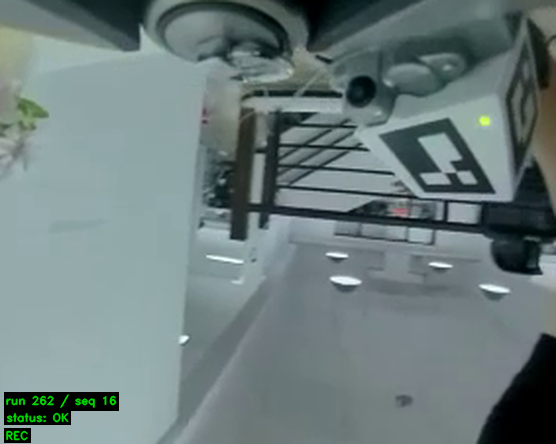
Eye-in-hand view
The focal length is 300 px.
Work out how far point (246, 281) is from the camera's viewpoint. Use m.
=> 5.01 m.
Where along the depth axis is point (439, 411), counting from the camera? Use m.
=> 3.08 m.
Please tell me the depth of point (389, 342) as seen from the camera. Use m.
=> 4.55 m.
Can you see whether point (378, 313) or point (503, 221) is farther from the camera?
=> Point (378, 313).
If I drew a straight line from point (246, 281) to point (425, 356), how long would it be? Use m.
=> 3.06 m.
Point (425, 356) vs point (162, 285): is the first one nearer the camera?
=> No.
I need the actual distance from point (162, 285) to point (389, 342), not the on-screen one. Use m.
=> 4.42 m.
